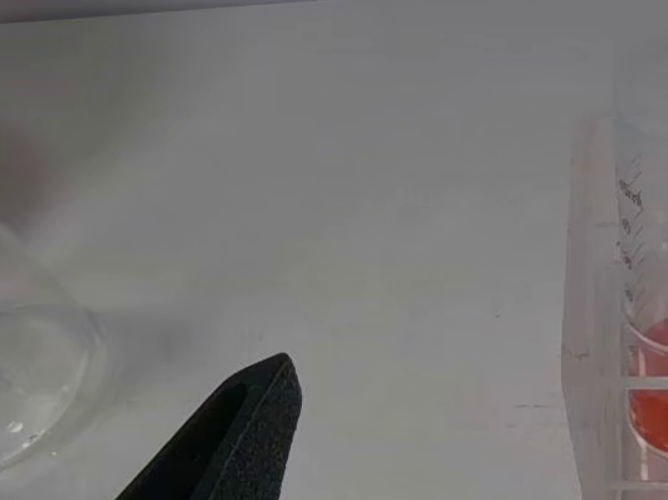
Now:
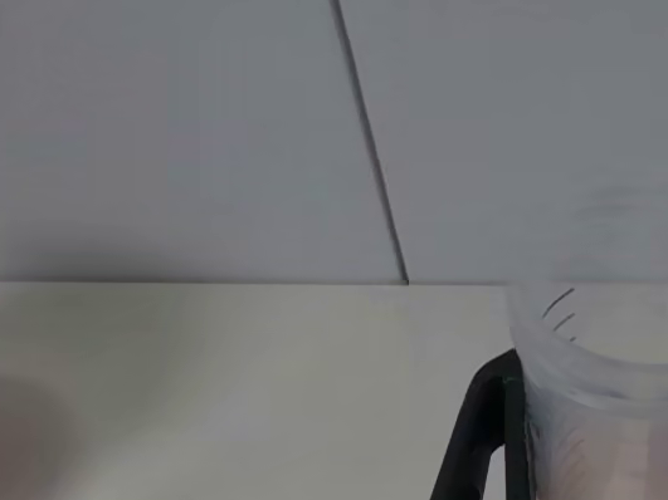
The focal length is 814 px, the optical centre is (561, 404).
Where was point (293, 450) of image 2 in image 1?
[278, 161]
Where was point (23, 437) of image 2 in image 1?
out of view
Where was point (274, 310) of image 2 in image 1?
[248, 33]
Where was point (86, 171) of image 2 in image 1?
out of view
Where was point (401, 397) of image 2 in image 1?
[390, 104]
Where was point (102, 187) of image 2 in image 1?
out of view
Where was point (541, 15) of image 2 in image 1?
out of view
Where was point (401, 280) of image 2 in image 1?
out of view
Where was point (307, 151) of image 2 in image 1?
out of view
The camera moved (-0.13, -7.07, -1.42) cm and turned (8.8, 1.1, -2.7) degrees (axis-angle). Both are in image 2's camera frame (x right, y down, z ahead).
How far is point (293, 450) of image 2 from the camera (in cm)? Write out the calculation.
In image 1: (278, 161)
Lens distortion: small
With the camera's turn undone = (278, 161) rotated by (-8.8, -1.1, 2.7) degrees = (279, 278)
Parallax in y = 278 − 450 = -172 px
Pixels from centre = 278 − 404 = -126 px
Depth = (focal length × move down − pixels from centre × move ahead) / parallax = (814 × (-7.07) − (-126) × (-1.42)) / (-172) = (-5754.98 − 178.92) / (-172) = -5933.9 / (-172) = 34.5 cm
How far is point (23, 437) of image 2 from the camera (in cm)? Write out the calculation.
In image 1: out of view, so can't triangulate
Depth ≈ 35.3 cm
